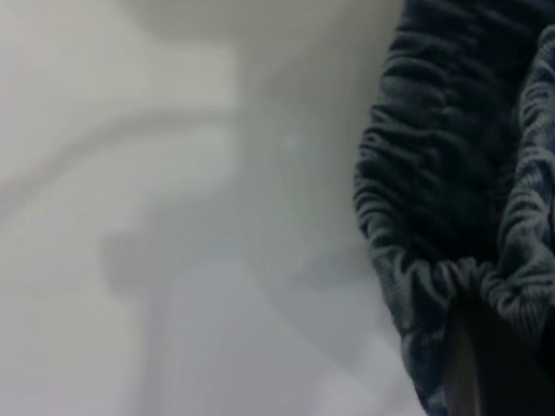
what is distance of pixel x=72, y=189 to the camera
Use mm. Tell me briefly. 145 mm or so.
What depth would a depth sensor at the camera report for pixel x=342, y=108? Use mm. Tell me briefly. About 145 mm.
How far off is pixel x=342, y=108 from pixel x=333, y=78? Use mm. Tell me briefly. About 8 mm apart.
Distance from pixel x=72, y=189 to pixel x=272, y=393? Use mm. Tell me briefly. Best guess: 79 mm.
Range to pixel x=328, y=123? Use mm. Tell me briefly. It's about 146 mm away.
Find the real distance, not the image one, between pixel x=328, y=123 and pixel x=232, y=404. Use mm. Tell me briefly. Best guess: 83 mm.
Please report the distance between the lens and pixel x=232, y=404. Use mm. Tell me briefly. It's about 156 mm away.
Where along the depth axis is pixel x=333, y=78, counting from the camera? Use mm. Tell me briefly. 144 mm from the camera.
